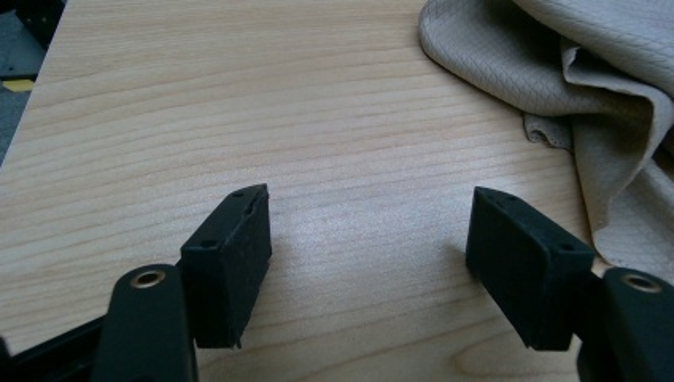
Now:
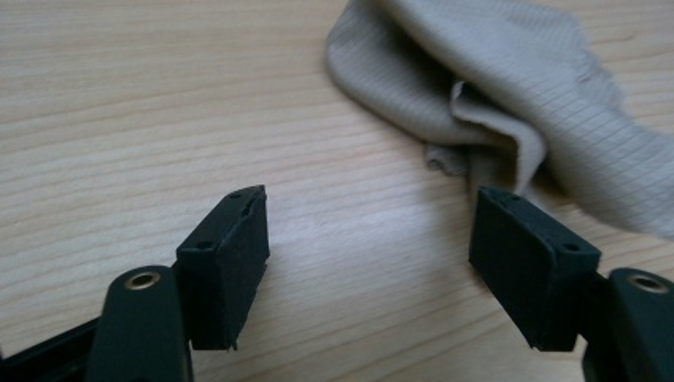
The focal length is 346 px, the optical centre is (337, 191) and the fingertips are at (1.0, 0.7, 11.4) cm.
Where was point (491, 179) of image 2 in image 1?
[606, 148]
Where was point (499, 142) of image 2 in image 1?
[619, 109]
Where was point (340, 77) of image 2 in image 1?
[434, 49]
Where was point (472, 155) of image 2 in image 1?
[577, 127]
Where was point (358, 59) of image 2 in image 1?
[453, 31]
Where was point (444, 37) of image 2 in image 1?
[556, 2]
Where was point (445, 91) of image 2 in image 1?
[553, 60]
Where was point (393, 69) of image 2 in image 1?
[491, 40]
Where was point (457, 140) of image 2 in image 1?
[566, 110]
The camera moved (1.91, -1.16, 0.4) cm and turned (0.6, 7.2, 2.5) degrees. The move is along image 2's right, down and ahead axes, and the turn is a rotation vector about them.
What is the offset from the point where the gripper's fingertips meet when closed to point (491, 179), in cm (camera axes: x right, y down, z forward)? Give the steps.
Match in image 1: (606, 148)
Lens distortion: small
With the camera's turn undone = (606, 148) rotated by (-0.6, -7.2, -2.5) degrees = (540, 145)
Disparity in x = 540 - 491 = 49 px
Pixels from centre = 540 - 337 = 203 px
Depth = (focal length * move right - pixels from centre * move ahead) / disparity = (346 * 1.91 - 203 * 0.4) / 49 = (660.86 - 81.2) / 49 = 579.66 / 49 = 11.8 cm
Right of the camera = (x - centre x) * depth / focal length = (491 - 337) * 11.8 / 346 = 5.3 cm
Down from the camera = (y - centre y) * depth / focal length = (179 - 191) * 11.8 / 346 = -0.4 cm
From the fingertips = (right, down, depth) - fingertips = (5.3, -0.4, 11.8) - (1.0, 0.7, 11.4) = (4.3, -1.1, 0.4) cm
Would closing now pinch that exact spot? maybe
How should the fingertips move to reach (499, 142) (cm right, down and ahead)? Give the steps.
Match in image 1: (619, 109)
Lens distortion: small
With the camera's turn undone = (619, 109) rotated by (-0.6, -7.2, -2.5) degrees = (549, 109)
Disparity in x = 549 - 499 = 50 px
Pixels from centre = 549 - 337 = 212 px
Depth = (focal length * move right - pixels from centre * move ahead) / disparity = (346 * 1.91 - 212 * 0.4) / 50 = (660.86 - 84.8) / 50 = 576.06 / 50 = 11.5 cm
Right of the camera = (x - centre x) * depth / focal length = (499 - 337) * 11.5 / 346 = 5.4 cm
Down from the camera = (y - centre y) * depth / focal length = (142 - 191) * 11.5 / 346 = -1.6 cm
From the fingertips = (right, down, depth) - fingertips = (5.4, -1.6, 11.5) - (1.0, 0.7, 11.4) = (4.4, -2.3, 0.1) cm
Would closing now pinch that exact spot? no
